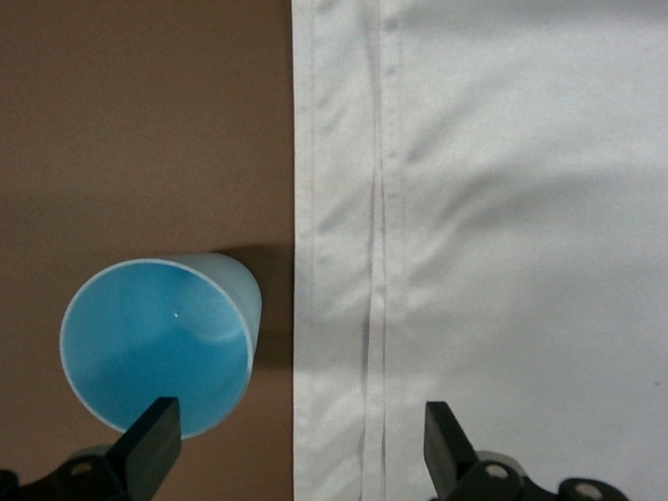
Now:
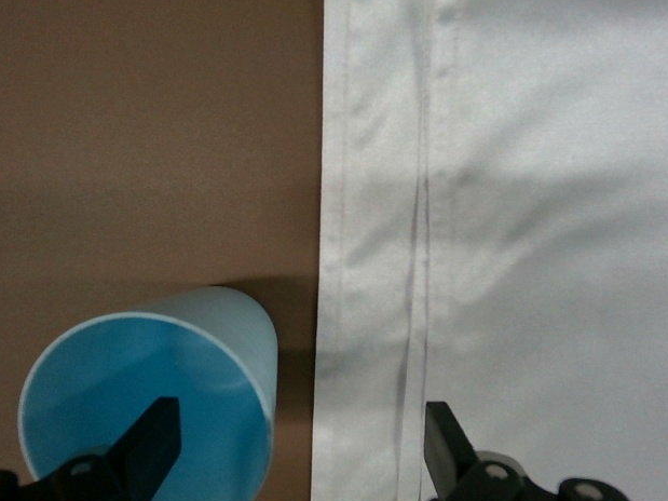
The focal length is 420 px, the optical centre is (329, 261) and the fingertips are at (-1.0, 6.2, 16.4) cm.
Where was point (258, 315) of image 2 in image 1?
[243, 273]
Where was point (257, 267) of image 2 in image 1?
[243, 236]
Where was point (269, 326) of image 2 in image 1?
[254, 286]
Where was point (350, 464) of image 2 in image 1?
[325, 402]
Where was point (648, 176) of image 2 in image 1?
[563, 154]
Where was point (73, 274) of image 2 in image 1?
[89, 246]
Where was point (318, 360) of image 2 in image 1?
[296, 314]
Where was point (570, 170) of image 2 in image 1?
[500, 149]
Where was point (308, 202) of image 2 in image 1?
[284, 181]
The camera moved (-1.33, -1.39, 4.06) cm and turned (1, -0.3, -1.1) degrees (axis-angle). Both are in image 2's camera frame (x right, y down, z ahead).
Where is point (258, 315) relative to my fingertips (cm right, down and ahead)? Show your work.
In image 1: (243, 273)
Lens distortion: small
Corrected for the turn = (243, 273) rotated by (-1, 0.3, 1.1) degrees = (245, 279)
Shift in y = 279 − 315 = -36 px
Pixels from centre = 279 − 261 = 18 px
Depth = (focal length × move down − pixels from centre × move ahead) / shift = (420 × (-1.39) − 18 × 4.06) / (-36) = (-583.8 − 73.08) / (-36) = -656.88 / (-36) = 18.2 cm
Right of the camera = (x − centre x) × depth / focal length = (258 − 329) × 18.2 / 420 = -3.1 cm
Down from the camera = (y − centre y) × depth / focal length = (315 − 261) × 18.2 / 420 = 2.3 cm
From the fingertips = (right, down, depth) − fingertips = (-3.1, 2.3, 18.2) − (-1.0, 6.2, 16.4) = (-2.1, -3.9, 1.8) cm
If I closed now, would that point be between the fingertips? no
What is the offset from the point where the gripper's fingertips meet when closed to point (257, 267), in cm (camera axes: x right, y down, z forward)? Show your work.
In image 1: (243, 236)
Lens distortion: small
Corrected for the turn = (243, 236) rotated by (-1, 0.3, 1.1) degrees = (246, 242)
Shift in y = 242 − 267 = -25 px
Pixels from centre = 242 − 261 = -19 px
Depth = (focal length × move down − pixels from centre × move ahead) / shift = (420 × (-1.39) − (-19) × 4.06) / (-25) = (-583.8 − (-77.14)) / (-25) = -506.66 / (-25) = 20.3 cm
Right of the camera = (x − centre x) × depth / focal length = (257 − 329) × 20.3 / 420 = -3.5 cm
Down from the camera = (y − centre y) × depth / focal length = (267 − 261) × 20.3 / 420 = 0.3 cm
From the fingertips = (right, down, depth) − fingertips = (-3.5, 0.3, 20.3) − (-1.0, 6.2, 16.4) = (-2.5, -5.9, 3.9) cm
If I closed now, would that point be between the fingertips? no
